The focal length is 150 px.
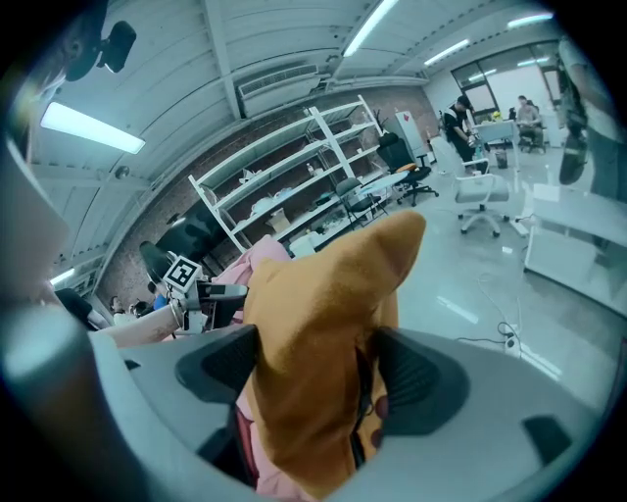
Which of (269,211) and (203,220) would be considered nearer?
(203,220)

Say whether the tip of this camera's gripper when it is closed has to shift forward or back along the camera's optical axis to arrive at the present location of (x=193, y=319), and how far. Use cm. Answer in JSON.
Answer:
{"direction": "forward", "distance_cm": 11.4}

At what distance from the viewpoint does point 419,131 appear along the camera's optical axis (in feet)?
9.392

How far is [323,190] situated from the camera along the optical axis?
8.682 ft

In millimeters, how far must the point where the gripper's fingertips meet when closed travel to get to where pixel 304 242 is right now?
1888

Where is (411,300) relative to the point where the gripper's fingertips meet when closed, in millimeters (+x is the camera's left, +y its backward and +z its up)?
(-697, -817, -285)

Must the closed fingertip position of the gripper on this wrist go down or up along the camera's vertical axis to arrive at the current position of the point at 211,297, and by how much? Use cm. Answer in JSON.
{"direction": "down", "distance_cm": 3.6}

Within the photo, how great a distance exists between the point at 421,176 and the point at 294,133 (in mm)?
2066

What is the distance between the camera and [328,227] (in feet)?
7.979

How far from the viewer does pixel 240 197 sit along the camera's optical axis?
2.191m

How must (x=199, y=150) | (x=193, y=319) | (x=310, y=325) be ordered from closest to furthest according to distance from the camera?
(x=310, y=325) < (x=193, y=319) < (x=199, y=150)

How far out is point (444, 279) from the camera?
0.866 meters

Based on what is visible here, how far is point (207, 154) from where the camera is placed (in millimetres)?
1919

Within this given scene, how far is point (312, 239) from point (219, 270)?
1.780 metres

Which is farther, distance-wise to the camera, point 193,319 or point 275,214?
point 275,214

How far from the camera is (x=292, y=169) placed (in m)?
2.402

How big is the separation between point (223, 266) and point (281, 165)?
2020 mm

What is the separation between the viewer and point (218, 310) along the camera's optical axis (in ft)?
0.933

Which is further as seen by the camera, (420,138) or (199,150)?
(420,138)

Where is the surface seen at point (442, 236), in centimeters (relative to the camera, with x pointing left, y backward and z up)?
(-122.3, -116.5, 16.2)

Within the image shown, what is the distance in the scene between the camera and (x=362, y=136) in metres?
2.576

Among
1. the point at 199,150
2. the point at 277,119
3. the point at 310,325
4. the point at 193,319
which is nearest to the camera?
the point at 310,325

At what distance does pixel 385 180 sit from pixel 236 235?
7.780ft

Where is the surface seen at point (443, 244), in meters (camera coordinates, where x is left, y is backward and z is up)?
(-1.159, -1.095, 0.081)

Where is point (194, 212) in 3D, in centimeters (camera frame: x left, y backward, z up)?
(175.9, -174.7, 59.8)

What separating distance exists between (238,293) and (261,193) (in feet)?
8.198

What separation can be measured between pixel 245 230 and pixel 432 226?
8.957 feet
